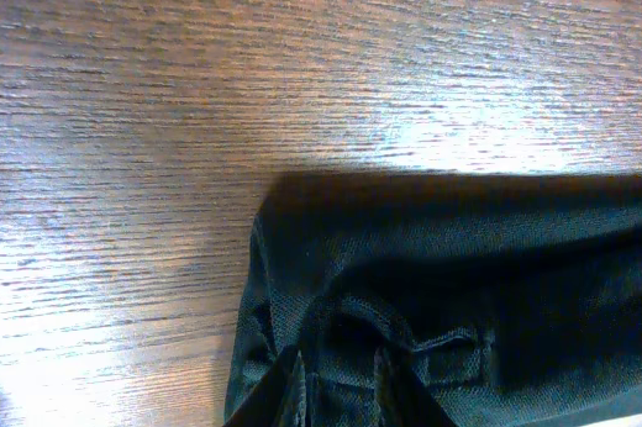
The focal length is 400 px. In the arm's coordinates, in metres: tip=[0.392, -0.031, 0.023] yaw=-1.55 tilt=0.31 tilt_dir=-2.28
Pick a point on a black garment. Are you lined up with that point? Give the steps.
Black garment: pixel (546, 298)
Going straight down, the gripper lands at: (324, 304)
Gap right in the image: about 0.080 m
Gap up in the image: about -0.021 m
Image right, in the arm's axes = (cos(yaw), sin(yaw)) = (cos(-1.55), sin(-1.55)) = (0.021, -1.000)
Image up, in the arm's axes = (-sin(yaw), cos(yaw)) = (1.000, 0.021)
Move = gap right * image right + gap up * image up = 0.080 * (0.021, -1.000) + (-0.021) * (1.000, 0.021) = (-0.019, -0.080) m
Goal = tip + move = (0.392, -0.031) + (-0.019, -0.080) = (0.373, -0.111) m
Length of the move = sqrt((-0.019)^2 + (-0.080)^2) = 0.082 m
Lined up (within 0.02 m)? 0.082 >= 0.02, so no
